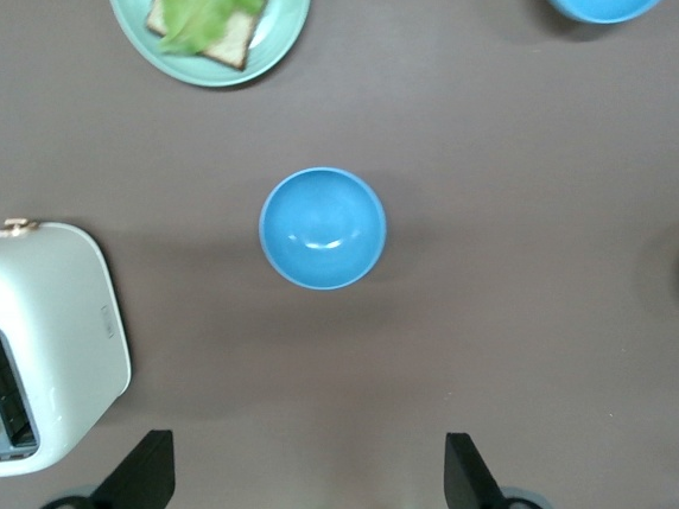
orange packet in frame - no
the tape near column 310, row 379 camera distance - not in view
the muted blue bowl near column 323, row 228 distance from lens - 53.6 centimeters
